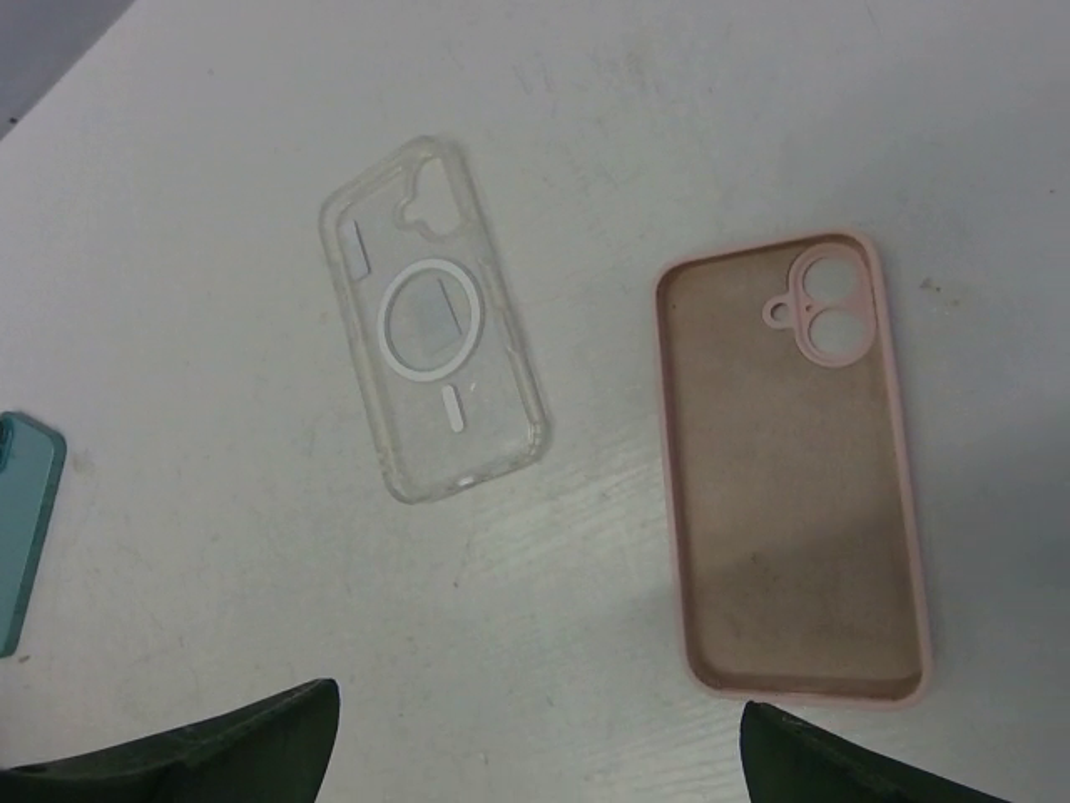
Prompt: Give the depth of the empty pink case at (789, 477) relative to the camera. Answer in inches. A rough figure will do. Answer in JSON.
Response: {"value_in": 8}

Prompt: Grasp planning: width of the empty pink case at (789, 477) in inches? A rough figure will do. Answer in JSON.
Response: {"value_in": 3}

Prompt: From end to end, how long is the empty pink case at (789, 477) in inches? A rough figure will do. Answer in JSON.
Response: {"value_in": 6}

